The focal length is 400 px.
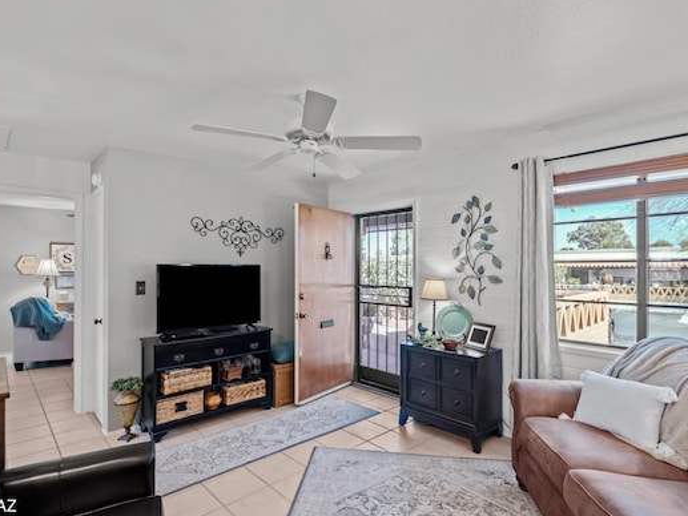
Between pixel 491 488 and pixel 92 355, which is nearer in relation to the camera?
pixel 491 488

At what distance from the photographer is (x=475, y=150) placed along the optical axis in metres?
3.58

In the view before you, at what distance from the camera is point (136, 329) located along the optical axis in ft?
11.3

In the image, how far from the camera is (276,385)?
398 centimetres

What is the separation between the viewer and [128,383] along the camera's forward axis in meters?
3.21

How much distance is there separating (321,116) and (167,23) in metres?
0.80

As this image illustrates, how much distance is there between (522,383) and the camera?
266 cm

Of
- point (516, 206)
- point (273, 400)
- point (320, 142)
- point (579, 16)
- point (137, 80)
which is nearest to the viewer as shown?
point (579, 16)

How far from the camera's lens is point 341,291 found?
14.9ft

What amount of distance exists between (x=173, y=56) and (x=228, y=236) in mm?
2324

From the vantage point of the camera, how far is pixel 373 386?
15.3 ft

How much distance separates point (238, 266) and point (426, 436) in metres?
2.20

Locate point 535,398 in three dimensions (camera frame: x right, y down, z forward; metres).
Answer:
(1.18, 0.87, 2.58)

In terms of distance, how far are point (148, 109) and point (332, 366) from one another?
3083mm

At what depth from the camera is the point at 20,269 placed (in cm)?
598

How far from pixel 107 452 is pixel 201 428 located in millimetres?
1863

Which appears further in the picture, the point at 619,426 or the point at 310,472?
the point at 310,472

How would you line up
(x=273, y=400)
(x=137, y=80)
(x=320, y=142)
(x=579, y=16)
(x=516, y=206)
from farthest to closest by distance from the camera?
(x=273, y=400), (x=516, y=206), (x=320, y=142), (x=137, y=80), (x=579, y=16)

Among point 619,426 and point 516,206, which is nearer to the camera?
point 619,426

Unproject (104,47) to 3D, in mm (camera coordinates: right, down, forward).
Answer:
(-1100, -967, 1780)

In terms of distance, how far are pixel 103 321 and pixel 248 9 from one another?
286 centimetres

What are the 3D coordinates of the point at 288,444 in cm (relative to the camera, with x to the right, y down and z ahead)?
(-44, 146, 318)

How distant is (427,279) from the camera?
3806 mm
